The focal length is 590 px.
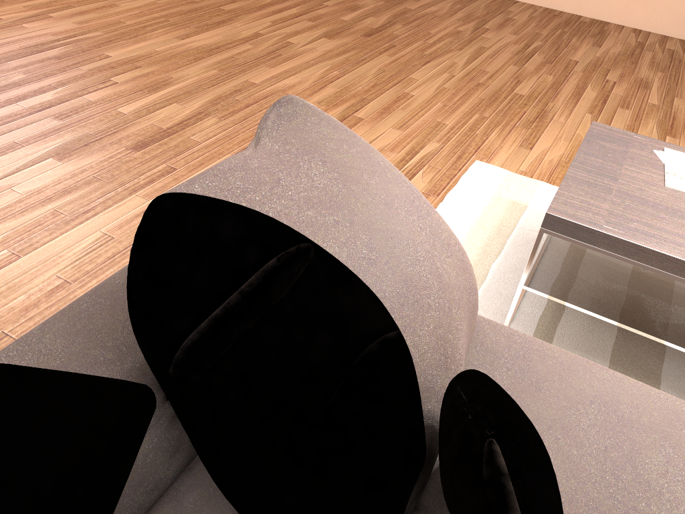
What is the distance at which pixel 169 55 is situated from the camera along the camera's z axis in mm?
3998

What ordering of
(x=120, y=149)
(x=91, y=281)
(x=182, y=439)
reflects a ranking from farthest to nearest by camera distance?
1. (x=120, y=149)
2. (x=91, y=281)
3. (x=182, y=439)

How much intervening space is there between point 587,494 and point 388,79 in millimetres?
3505

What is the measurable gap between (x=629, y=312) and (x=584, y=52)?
3.97 m

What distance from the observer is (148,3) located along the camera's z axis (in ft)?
16.0

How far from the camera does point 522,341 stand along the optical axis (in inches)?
52.2

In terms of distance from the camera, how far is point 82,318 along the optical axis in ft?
3.13

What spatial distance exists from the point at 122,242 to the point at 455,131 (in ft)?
6.78

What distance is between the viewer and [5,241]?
227 centimetres

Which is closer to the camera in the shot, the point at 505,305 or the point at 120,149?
the point at 505,305

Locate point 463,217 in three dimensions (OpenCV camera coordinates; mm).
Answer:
(564, -182, 2757)

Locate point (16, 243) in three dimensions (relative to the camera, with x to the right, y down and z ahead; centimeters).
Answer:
(-125, -5, 227)

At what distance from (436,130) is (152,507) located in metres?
2.95

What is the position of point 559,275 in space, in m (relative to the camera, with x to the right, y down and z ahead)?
(0.74, 0.06, 2.03)

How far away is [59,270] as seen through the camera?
2171 mm

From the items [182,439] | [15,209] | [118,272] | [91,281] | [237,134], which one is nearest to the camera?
[182,439]

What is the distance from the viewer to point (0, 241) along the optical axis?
89.1 inches

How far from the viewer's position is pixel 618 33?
5.80m

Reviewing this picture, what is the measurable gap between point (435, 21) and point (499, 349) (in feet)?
15.7

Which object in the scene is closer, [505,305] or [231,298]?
[231,298]

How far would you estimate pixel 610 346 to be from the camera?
216 centimetres

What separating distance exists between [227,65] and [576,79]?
2632 mm
